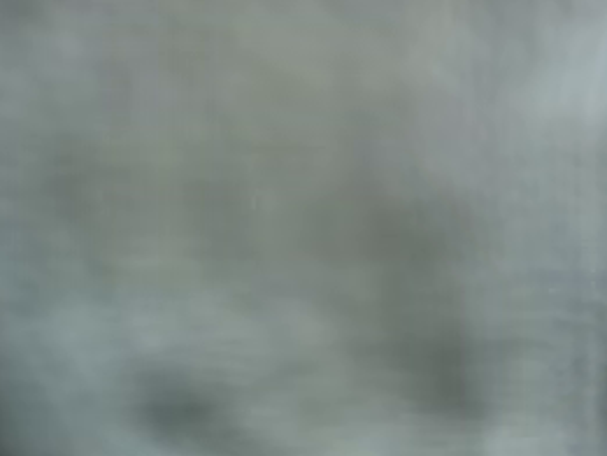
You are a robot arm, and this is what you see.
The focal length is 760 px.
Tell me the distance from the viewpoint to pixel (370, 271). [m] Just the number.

0.10

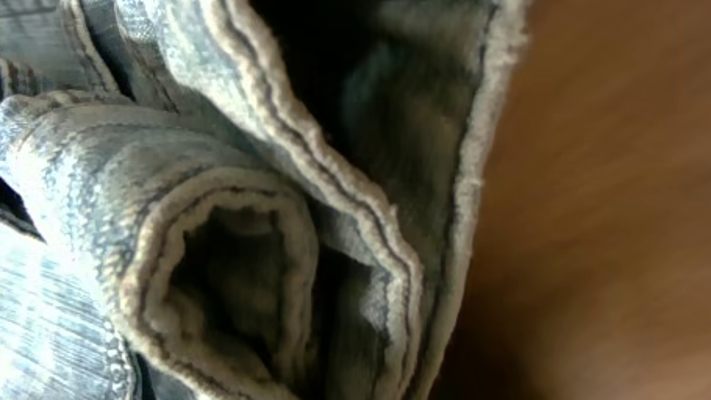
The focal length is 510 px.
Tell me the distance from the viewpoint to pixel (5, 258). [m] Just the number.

0.15

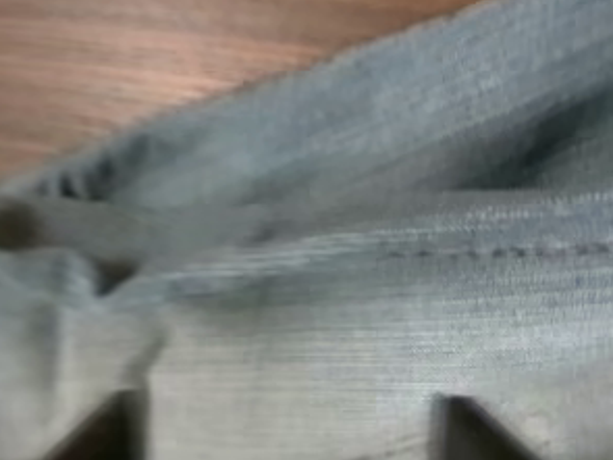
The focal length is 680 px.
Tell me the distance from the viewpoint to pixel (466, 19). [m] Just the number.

0.16

